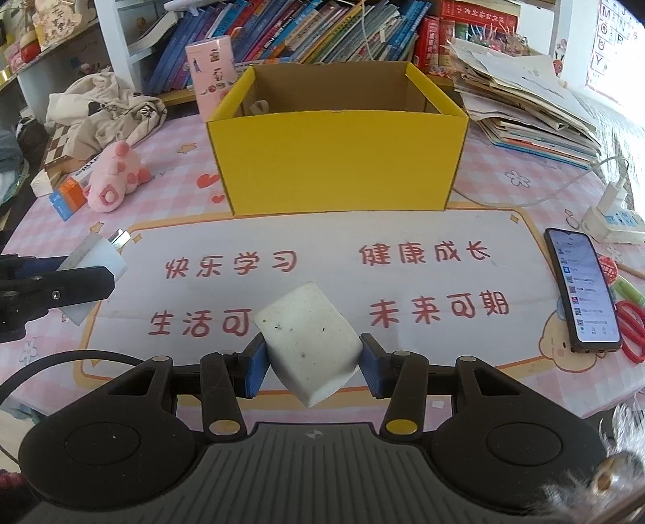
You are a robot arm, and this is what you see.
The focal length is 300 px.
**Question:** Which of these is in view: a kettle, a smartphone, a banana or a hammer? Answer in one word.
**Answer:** Smartphone

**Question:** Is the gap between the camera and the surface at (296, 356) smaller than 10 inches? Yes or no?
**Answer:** yes

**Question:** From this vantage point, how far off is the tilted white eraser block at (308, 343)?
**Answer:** About 5.1 inches.

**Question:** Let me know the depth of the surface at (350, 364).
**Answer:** About 4.9 inches from the camera.

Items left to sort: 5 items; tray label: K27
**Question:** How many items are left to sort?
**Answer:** There are 5 items left to sort.

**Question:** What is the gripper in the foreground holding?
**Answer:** A white block

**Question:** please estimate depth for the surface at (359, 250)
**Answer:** About 11.3 inches.

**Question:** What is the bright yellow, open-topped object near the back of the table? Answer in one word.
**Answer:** Box

